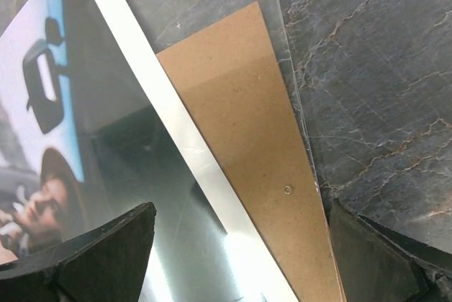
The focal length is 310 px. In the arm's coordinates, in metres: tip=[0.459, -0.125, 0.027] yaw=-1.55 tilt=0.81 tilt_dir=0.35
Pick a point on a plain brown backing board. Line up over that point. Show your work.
Plain brown backing board: pixel (219, 65)
Going straight down, the gripper lands at: (250, 202)
Error right in the image ≈ -0.016 m
Error up in the image ≈ 0.069 m
Image right, in the arm's axes = (cos(yaw), sin(yaw)) = (cos(-1.55), sin(-1.55)) = (0.021, -1.000)
Image up, in the arm's axes = (-sin(yaw), cos(yaw)) = (1.000, 0.021)
Move = error right × image right + error up × image up = -0.016 × (0.021, -1.000) + 0.069 × (1.000, 0.021) = (0.069, 0.017) m
New position = tip + move = (0.459, -0.125) + (0.069, 0.017) = (0.528, -0.108) m
Length of the move = √(0.069² + 0.017²) = 0.071 m
Lined up already (within 0.02 m)? 0.071 ≥ 0.02, so no
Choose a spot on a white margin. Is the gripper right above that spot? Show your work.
White margin: pixel (117, 14)
Going straight down, the gripper lands at: (250, 202)
Error right in the image ≈ -0.075 m
Error up in the image ≈ 0.101 m
Image right, in the arm's axes = (cos(yaw), sin(yaw)) = (cos(-1.55), sin(-1.55)) = (0.021, -1.000)
Image up, in the arm's axes = (-sin(yaw), cos(yaw)) = (1.000, 0.021)
Move = error right × image right + error up × image up = -0.075 × (0.021, -1.000) + 0.101 × (1.000, 0.021) = (0.099, 0.077) m
New position = tip + move = (0.459, -0.125) + (0.099, 0.077) = (0.558, -0.048) m
Length of the move = √(0.099² + 0.077²) = 0.125 m
Lined up (within 0.02 m)? 0.125 ≥ 0.02, so no
